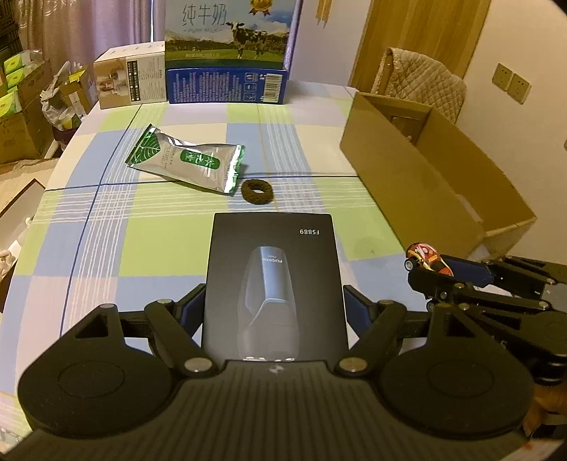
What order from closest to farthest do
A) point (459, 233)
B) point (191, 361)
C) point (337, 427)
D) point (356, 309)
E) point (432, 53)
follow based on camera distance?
point (337, 427), point (191, 361), point (356, 309), point (459, 233), point (432, 53)

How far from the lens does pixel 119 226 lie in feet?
1.05

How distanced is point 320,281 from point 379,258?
23.7 cm

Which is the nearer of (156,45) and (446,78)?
(156,45)

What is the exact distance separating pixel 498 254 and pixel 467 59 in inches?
34.90

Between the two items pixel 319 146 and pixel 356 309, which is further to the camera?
pixel 319 146

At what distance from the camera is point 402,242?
0.36m

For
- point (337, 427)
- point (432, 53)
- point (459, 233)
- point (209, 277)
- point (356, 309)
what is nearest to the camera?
point (337, 427)

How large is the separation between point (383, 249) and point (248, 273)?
276 mm

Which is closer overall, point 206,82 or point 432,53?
point 206,82

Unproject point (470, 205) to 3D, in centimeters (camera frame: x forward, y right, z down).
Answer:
(41.6, 38.0, -3.9)

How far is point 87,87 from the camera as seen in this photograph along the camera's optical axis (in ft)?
2.62

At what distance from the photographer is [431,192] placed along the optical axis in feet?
0.95

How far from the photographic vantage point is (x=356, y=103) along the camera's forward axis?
421 millimetres

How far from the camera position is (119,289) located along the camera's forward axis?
262 millimetres

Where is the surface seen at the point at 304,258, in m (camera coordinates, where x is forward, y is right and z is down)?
(0.149, 0.016, 0.019)

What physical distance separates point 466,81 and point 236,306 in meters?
1.17

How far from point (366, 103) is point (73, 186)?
20.29 inches

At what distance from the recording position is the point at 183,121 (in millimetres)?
502

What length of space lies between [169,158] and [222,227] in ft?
0.89

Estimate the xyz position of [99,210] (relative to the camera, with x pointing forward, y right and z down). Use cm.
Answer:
(33.0, -26.3, -2.1)

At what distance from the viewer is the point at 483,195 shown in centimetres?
38.2

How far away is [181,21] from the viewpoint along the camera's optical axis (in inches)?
15.69
